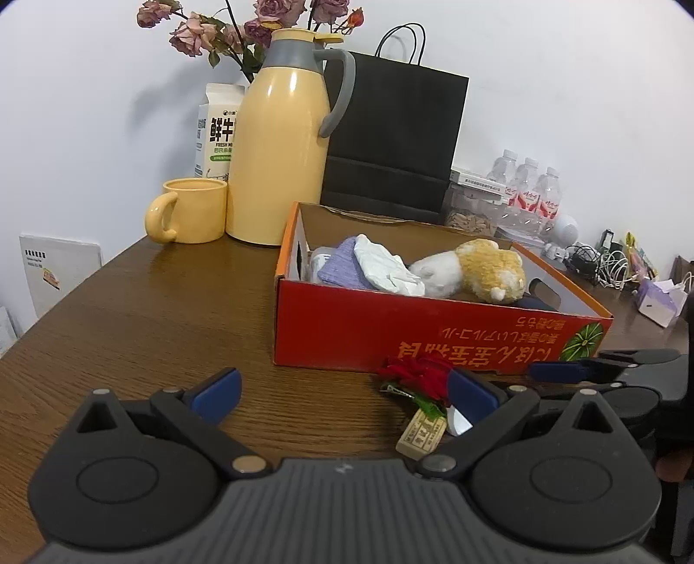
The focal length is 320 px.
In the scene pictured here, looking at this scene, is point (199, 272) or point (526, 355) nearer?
point (526, 355)

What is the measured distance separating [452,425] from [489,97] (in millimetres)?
687

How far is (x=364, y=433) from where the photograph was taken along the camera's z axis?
189mm

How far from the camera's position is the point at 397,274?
11.06 inches

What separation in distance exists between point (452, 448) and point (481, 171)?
71.5cm

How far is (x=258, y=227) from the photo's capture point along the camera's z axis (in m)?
0.426

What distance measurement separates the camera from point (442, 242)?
441mm

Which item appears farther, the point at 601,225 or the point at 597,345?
the point at 601,225

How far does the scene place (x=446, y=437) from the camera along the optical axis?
183 mm

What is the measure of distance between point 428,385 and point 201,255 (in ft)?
1.062

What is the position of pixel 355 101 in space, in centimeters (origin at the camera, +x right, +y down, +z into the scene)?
(1.8, -32.7, 49.6)

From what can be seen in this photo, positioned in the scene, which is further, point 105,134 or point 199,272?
point 105,134

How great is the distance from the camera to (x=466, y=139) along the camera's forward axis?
2.025 ft

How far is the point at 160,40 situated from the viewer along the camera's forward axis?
0.483 meters

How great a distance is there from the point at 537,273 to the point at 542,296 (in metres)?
0.035

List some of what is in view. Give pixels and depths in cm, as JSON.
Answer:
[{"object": "brown wooden table", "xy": [130, 313], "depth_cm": 25.1}, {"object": "purple cloth", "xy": [338, 269], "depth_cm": 27.8}]

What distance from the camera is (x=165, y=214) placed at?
38.6 centimetres

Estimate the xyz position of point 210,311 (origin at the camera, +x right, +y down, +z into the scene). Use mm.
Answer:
(-124, 20, 279)
